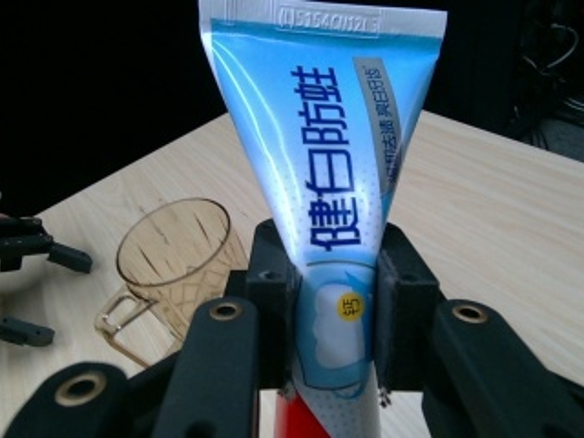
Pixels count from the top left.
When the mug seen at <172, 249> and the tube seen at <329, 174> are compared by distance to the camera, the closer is the tube.
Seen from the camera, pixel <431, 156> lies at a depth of 16.5 in.
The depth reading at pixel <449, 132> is 17.4 in.
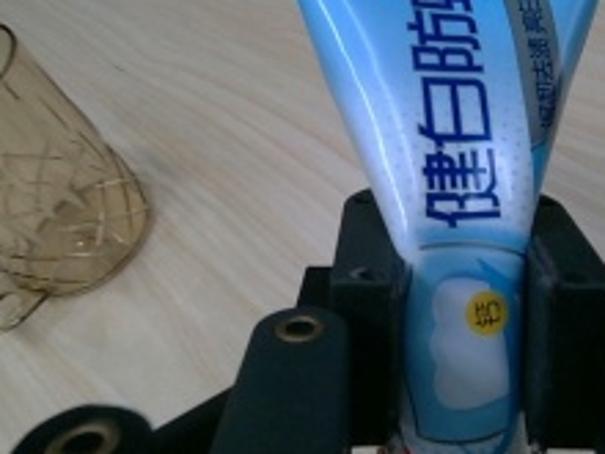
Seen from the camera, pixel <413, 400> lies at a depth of 3.3 in.
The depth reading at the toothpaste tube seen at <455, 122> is 3.3 in.
